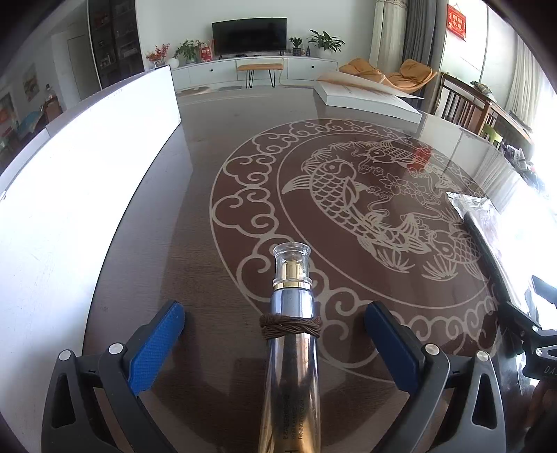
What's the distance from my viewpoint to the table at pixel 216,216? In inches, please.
about 6.2 in
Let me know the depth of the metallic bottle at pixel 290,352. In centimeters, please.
about 8.2 cm
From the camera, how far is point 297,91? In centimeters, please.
about 36.4 cm
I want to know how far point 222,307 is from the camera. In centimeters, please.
about 11.6 cm
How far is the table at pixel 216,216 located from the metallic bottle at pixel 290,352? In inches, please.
about 4.4 in
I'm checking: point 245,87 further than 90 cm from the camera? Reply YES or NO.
YES
